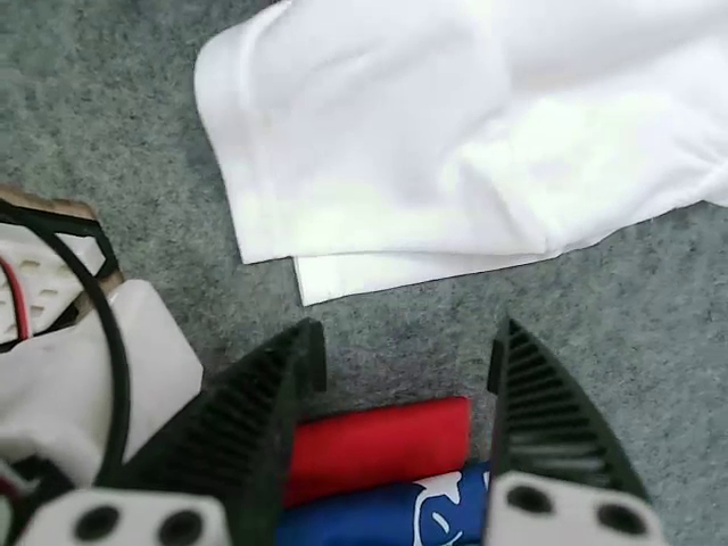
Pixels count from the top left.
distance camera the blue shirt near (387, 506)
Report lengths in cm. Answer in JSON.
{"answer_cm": 21.1}
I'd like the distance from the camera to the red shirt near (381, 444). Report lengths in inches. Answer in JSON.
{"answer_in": 8.6}
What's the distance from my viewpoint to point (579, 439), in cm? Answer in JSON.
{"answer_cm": 8.9}
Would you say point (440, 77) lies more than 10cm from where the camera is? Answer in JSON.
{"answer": true}
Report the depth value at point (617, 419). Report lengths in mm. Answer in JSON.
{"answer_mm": 262}
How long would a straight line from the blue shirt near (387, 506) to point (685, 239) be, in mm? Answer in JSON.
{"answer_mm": 172}
